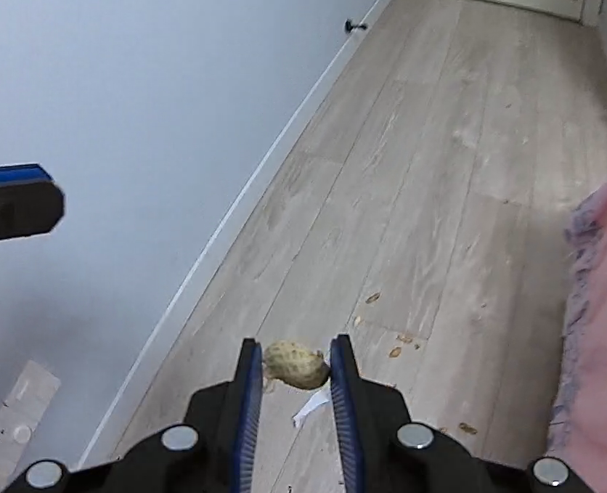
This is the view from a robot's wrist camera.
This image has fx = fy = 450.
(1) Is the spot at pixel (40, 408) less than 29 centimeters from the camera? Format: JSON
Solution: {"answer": false}
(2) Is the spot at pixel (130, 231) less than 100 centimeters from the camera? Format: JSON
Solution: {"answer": true}
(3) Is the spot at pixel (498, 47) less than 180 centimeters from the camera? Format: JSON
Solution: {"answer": true}
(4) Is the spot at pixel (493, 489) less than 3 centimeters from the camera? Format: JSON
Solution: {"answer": false}
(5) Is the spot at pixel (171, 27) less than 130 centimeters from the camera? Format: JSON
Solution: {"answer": true}
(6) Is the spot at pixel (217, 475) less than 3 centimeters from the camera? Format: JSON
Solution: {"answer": false}
